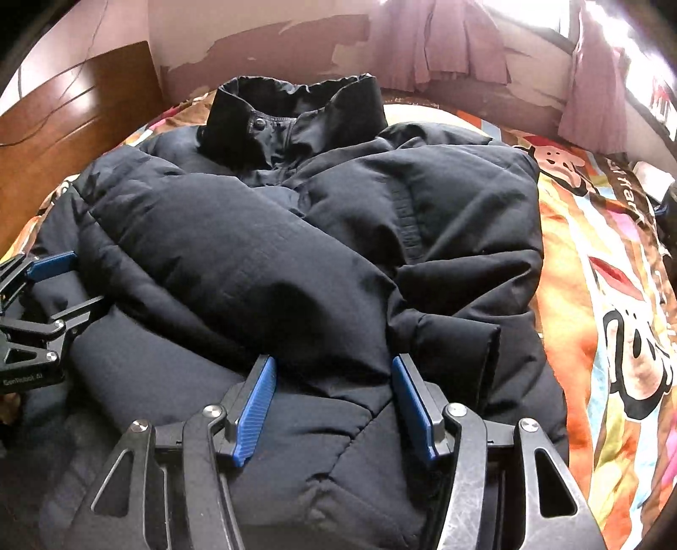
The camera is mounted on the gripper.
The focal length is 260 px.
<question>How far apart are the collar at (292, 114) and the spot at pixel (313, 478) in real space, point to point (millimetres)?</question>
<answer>~379 millimetres</answer>
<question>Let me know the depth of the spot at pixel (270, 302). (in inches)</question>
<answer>~4 inches</answer>
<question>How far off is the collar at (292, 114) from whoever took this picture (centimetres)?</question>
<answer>~29 centimetres</answer>
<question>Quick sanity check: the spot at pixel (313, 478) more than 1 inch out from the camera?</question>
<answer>yes</answer>
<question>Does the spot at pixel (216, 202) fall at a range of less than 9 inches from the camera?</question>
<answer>yes</answer>
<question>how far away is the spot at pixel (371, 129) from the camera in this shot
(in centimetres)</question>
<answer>~23 centimetres</answer>
